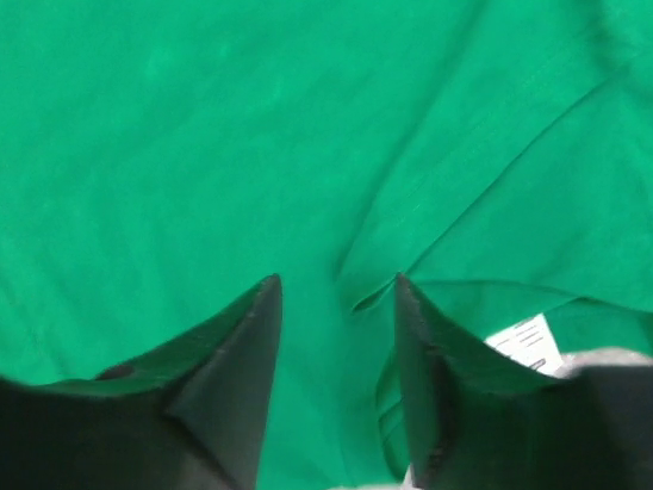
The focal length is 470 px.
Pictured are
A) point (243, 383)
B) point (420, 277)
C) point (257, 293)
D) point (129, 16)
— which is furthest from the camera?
point (420, 277)

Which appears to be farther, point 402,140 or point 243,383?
point 402,140

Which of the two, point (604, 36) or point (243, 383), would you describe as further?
point (604, 36)

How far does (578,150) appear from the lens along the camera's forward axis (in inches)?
8.10

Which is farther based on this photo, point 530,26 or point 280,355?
point 280,355

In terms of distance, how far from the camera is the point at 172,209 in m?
0.20

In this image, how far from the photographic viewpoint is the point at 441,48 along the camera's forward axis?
0.19 meters

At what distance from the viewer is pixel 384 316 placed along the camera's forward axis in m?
0.22

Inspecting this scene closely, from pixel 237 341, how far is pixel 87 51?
15.4cm

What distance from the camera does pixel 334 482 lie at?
0.24 meters

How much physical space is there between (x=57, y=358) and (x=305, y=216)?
12.7 cm

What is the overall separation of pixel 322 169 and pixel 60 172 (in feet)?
0.35

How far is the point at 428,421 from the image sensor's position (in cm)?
7.3

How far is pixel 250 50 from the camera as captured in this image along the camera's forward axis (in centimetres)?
19.1

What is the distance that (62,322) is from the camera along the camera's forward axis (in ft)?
0.70

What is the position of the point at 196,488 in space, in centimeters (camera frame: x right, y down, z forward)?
(-2.0, 3.7, 7.4)

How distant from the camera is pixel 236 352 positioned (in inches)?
3.59

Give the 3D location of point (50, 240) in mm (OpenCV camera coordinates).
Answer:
(-117, -2, 203)

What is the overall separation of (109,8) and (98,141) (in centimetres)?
5.2

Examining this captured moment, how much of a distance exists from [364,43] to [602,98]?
109mm

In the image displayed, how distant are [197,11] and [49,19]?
5.6 centimetres

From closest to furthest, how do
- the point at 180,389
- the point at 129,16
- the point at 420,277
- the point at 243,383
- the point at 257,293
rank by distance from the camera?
the point at 180,389 < the point at 243,383 < the point at 257,293 < the point at 129,16 < the point at 420,277

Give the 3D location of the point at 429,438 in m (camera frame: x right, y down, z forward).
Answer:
(0.016, 0.030, 0.072)
